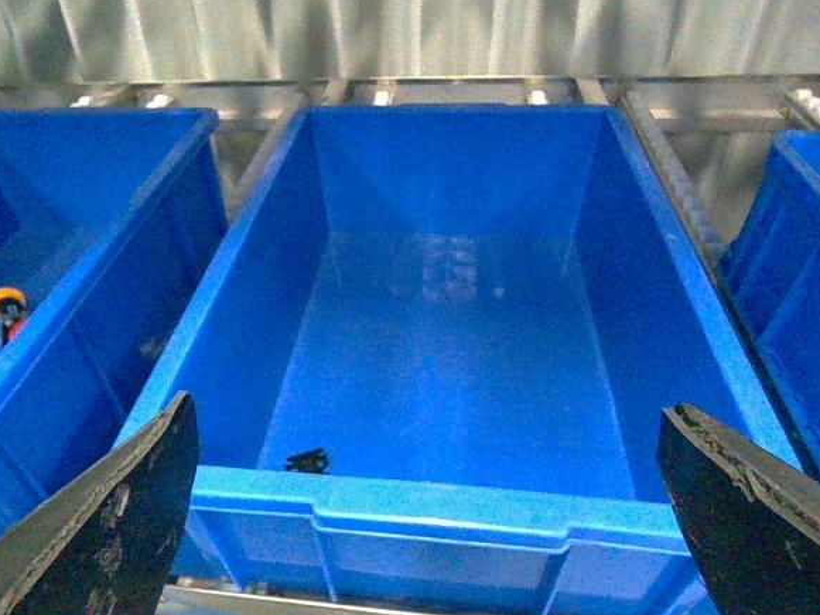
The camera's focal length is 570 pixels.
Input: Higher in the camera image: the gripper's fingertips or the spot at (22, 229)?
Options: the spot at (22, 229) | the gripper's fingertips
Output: the spot at (22, 229)
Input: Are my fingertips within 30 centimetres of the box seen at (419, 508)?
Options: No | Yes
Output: Yes
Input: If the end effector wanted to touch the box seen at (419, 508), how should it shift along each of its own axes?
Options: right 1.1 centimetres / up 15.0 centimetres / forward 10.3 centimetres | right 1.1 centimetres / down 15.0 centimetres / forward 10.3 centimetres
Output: right 1.1 centimetres / down 15.0 centimetres / forward 10.3 centimetres
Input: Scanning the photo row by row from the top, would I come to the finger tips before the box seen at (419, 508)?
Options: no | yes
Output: yes
